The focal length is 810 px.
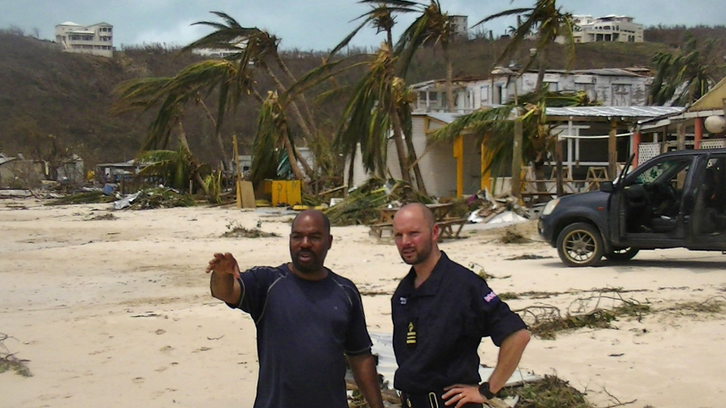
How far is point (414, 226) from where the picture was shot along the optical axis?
10.1 feet

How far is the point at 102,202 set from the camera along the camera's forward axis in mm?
35967

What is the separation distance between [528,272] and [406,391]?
8676 mm

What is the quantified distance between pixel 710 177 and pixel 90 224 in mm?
17251

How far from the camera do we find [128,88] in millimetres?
40151

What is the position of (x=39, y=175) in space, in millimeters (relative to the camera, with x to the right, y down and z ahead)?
(-19702, -1751, 49534)

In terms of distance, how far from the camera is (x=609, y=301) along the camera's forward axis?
8707mm

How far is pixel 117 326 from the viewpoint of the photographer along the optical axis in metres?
8.14

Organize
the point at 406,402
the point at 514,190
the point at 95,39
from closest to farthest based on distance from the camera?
the point at 406,402 → the point at 514,190 → the point at 95,39

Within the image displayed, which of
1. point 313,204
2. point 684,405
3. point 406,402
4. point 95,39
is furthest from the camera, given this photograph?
point 95,39

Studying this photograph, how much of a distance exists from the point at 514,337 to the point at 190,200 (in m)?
30.9

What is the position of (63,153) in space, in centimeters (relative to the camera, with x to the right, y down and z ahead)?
(-1943, -330, 5283)

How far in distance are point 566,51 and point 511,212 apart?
788cm

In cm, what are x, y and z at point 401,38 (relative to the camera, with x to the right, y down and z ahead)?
(130, -552, 2690)

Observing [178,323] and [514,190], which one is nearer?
[178,323]

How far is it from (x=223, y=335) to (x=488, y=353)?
2535mm

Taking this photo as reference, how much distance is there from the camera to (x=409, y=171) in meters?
25.0

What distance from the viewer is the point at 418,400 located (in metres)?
3.00

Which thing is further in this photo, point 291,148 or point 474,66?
point 474,66

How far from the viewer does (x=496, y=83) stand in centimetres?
3845

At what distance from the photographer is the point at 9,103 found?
55780 millimetres

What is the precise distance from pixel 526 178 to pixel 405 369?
18477 millimetres

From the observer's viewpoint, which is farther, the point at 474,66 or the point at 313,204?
the point at 474,66
